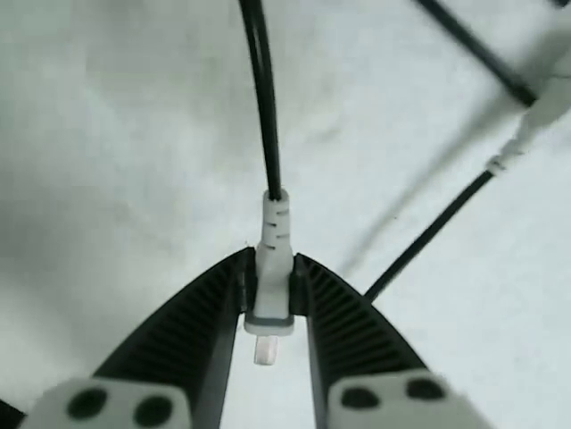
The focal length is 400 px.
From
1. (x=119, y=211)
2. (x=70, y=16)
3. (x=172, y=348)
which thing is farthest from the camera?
(x=119, y=211)

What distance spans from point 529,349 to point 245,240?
15.0 cm

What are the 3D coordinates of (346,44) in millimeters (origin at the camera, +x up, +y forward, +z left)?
(59, 140, -18)

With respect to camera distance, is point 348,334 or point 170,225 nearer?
point 348,334

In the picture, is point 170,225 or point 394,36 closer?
point 394,36

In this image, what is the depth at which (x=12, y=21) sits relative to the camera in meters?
0.138

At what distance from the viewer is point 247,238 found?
174mm

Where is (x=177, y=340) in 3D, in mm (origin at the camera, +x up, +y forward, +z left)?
(-29, 93, 27)

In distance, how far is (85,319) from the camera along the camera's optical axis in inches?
7.60

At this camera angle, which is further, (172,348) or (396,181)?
(396,181)

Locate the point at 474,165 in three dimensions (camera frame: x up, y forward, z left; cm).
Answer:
(1.9, 16.0, -7.1)

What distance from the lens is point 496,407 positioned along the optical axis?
0.215 m

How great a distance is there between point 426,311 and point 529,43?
0.387ft

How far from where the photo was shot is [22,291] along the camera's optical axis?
18.7 centimetres

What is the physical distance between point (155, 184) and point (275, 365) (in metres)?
0.108

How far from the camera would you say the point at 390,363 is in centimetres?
8.6

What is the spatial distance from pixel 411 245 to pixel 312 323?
86mm

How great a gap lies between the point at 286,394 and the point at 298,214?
0.339 ft

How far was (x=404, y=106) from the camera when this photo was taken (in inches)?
5.89

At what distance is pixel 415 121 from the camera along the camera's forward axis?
152 mm

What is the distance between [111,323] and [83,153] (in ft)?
0.276

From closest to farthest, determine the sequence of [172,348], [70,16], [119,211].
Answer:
[172,348] < [70,16] < [119,211]

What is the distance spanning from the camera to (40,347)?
200 millimetres
